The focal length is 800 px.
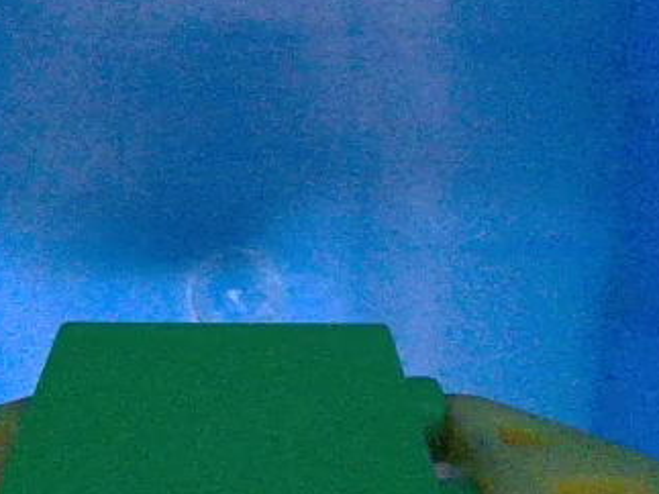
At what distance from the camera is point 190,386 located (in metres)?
0.084

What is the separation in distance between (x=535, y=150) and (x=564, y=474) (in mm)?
72

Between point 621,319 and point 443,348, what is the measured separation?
3.0 centimetres

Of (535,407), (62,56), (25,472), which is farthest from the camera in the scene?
(535,407)

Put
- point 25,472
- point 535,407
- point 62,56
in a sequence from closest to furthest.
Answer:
point 25,472
point 62,56
point 535,407

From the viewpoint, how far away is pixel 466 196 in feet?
0.450

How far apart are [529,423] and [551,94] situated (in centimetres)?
6.8

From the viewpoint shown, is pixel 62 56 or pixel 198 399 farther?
pixel 62 56

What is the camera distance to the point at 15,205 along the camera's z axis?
12.7cm

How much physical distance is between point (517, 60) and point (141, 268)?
0.235ft

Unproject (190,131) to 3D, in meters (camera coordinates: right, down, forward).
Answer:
(-0.023, -0.019, 0.129)

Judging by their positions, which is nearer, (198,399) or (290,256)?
(198,399)

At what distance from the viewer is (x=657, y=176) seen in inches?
5.17

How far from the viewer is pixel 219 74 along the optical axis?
12.7 cm

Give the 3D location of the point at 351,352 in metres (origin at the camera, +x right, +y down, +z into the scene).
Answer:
(0.002, 0.012, 0.092)

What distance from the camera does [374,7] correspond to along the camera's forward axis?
0.129 m

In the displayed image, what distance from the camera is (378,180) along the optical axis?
0.135m

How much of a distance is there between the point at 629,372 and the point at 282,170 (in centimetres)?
6.6

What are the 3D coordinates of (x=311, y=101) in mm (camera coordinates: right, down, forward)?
(-3, -24, 130)

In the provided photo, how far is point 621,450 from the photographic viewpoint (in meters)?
0.083

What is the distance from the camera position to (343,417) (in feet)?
0.271

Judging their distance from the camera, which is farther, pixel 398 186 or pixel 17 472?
pixel 398 186
